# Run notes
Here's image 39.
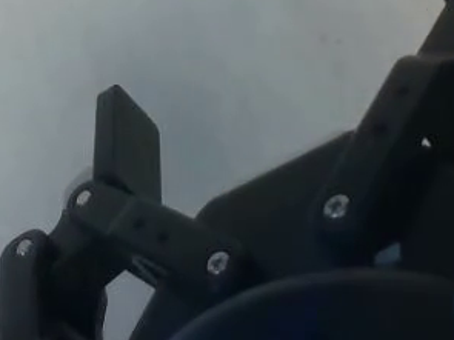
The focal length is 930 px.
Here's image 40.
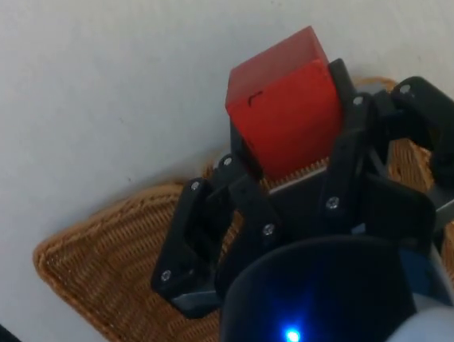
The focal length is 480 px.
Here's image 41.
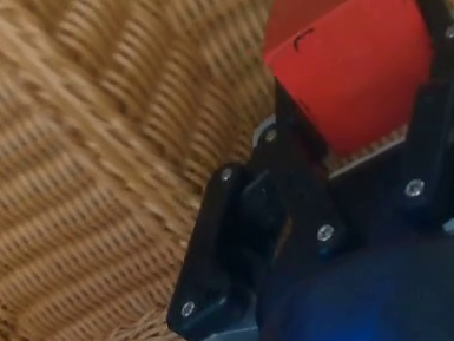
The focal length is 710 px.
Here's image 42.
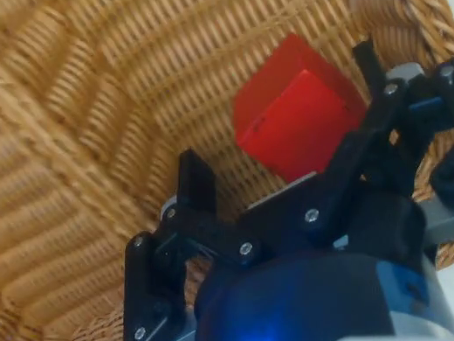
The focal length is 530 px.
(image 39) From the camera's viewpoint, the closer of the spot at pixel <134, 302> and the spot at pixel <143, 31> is the spot at pixel <143, 31>.
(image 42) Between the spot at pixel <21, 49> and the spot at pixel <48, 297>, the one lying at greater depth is the spot at pixel <48, 297>.
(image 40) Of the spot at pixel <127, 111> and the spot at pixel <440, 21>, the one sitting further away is the spot at pixel <127, 111>.
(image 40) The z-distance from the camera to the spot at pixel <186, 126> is 18.4 in.
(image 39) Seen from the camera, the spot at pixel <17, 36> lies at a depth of 14.2 in.
